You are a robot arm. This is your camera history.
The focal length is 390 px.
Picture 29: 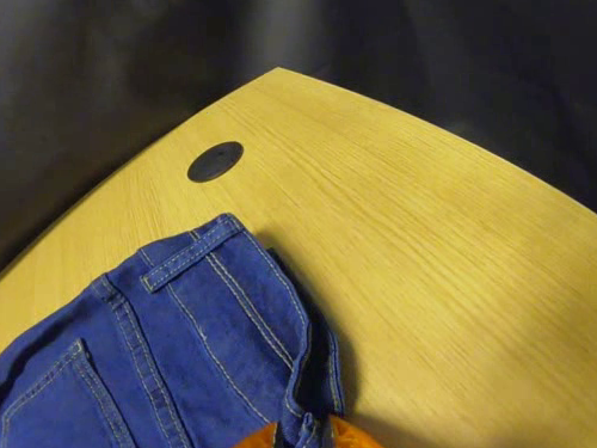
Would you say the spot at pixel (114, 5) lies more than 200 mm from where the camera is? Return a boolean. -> true
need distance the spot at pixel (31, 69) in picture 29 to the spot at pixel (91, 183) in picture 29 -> ~186 mm
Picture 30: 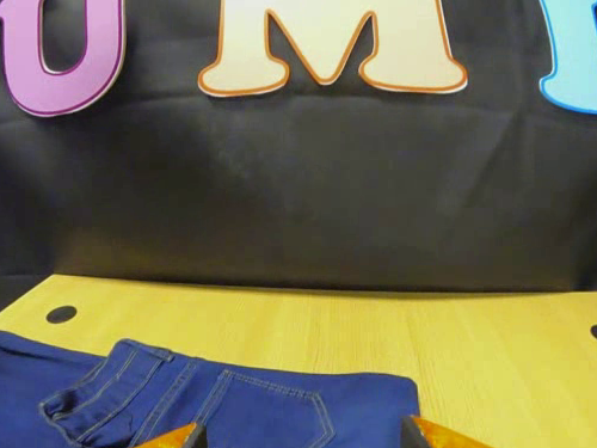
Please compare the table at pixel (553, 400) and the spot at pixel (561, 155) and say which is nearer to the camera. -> the table at pixel (553, 400)
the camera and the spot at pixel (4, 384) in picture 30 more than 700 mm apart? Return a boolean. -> false
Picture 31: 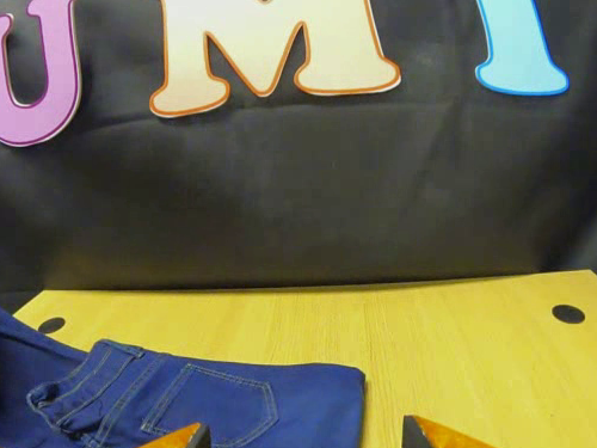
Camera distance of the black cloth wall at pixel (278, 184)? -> ~569 mm
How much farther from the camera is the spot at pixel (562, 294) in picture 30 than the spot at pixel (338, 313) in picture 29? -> 350 mm
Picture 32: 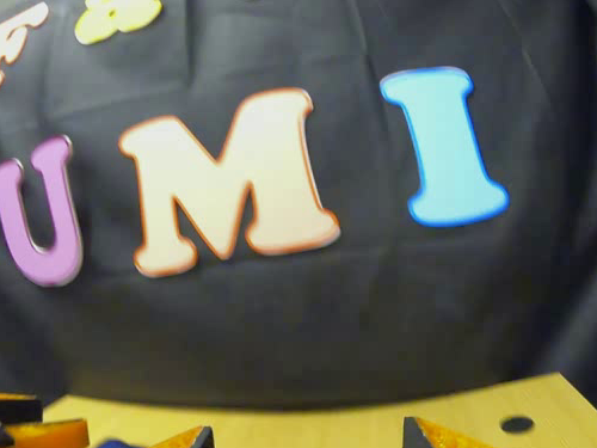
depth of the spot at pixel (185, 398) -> ~682 mm
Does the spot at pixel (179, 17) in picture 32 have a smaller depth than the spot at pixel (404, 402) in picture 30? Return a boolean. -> false
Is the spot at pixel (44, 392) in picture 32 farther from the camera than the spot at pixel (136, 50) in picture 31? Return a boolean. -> true
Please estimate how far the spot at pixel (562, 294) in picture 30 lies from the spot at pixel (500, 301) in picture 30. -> ~142 mm
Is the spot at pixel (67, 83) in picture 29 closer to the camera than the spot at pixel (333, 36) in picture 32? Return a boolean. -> true
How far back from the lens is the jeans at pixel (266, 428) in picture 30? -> ~288 mm
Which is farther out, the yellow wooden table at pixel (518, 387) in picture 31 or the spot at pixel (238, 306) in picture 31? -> the spot at pixel (238, 306) in picture 31
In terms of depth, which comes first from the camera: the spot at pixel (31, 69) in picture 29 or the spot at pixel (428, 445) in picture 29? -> the spot at pixel (428, 445) in picture 29
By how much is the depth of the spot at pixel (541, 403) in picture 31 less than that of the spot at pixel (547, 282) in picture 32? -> 228 mm
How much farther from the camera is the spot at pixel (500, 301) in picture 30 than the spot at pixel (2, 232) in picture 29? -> 171 mm
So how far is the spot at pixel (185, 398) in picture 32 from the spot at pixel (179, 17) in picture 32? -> ~893 mm
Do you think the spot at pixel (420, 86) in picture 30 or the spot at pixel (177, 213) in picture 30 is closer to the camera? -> the spot at pixel (420, 86) in picture 30
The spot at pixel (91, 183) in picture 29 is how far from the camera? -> ~416 mm
